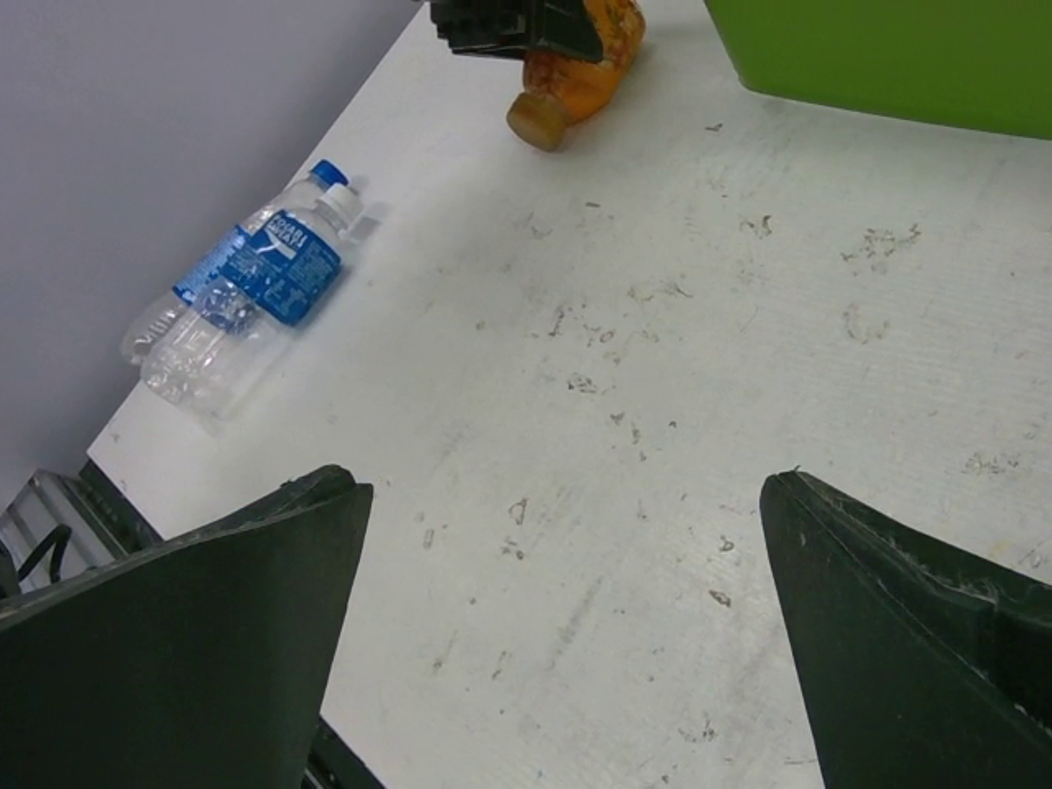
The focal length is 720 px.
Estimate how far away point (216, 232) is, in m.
0.715
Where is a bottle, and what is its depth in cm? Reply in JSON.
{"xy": [322, 176], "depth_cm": 61.0}
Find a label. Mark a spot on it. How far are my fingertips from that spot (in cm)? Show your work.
Where the fingertips would meet: at (562, 481), depth ~ 14.9 cm
Label: at (278, 267), depth ~ 54.3 cm
Forward = object depth - fingertip depth = 54.3 - 14.9 = 39.4 cm
Right of the fingertips ~ -22.5 cm
Down from the fingertips ~ -11.5 cm
Straight-line distance = sqrt(forward**2 + right**2 + down**2) = sqrt(39.4**2 + (-22.5)**2 + (-11.5)**2) = 46.8 cm
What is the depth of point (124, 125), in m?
0.633
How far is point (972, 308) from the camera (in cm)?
31.9
